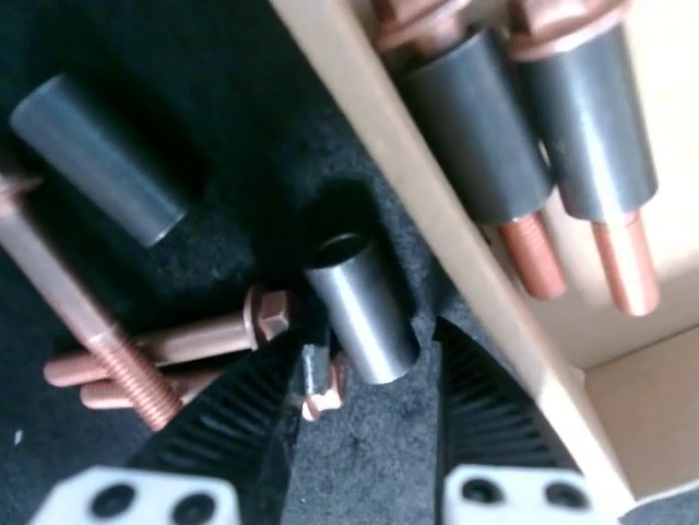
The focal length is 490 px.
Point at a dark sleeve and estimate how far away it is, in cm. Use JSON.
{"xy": [356, 295], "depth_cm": 11.9}
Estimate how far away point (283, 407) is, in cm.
10.1
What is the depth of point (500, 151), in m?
0.10
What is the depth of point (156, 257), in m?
0.13
